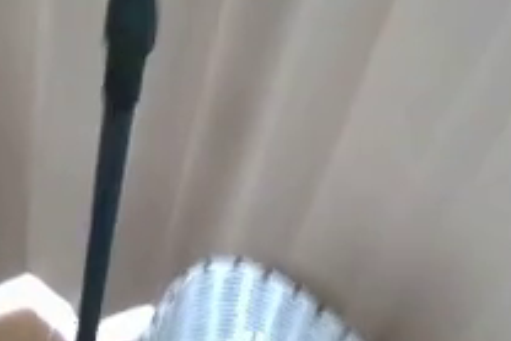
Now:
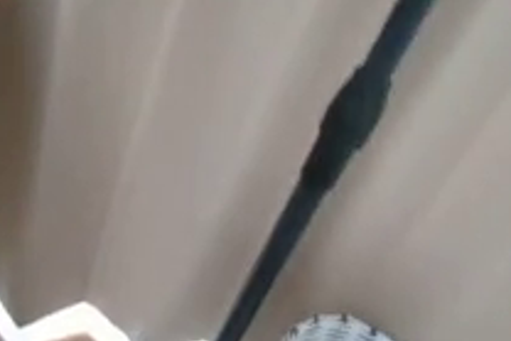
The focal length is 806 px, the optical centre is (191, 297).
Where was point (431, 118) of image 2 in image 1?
[312, 47]
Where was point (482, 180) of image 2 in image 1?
[376, 108]
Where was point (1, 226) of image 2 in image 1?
out of view
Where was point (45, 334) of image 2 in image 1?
out of view
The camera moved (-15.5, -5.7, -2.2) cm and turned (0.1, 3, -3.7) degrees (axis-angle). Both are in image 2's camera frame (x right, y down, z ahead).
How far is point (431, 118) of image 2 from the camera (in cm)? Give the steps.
In image 1: (312, 47)
Lens distortion: small
With the camera's turn undone = (312, 47) rotated by (-0.1, -3, 3.7) degrees = (285, 57)
Disparity in x = 285 − 431 = -146 px
Pixels from centre = 285 − 191 = 94 px
Depth = (focal length × move right − pixels from centre × move ahead) / disparity = (806 × (-15.5) − 94 × (-2.2)) / (-146) = (-12493 − (-206.8)) / (-146) = -12286.2 / (-146) = 84.2 cm
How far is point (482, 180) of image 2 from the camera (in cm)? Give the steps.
In image 1: (376, 108)
Lens distortion: small
With the camera's turn undone = (376, 108) rotated by (-0.1, -3, 3.7) degrees = (344, 122)
Disparity in x = 344 − 482 = -138 px
Pixels from centre = 344 − 191 = 153 px
Depth = (focal length × move right − pixels from centre × move ahead) / disparity = (806 × (-15.5) − 153 × (-2.2)) / (-138) = (-12493 − (-336.6)) / (-138) = -12156.4 / (-138) = 88.1 cm
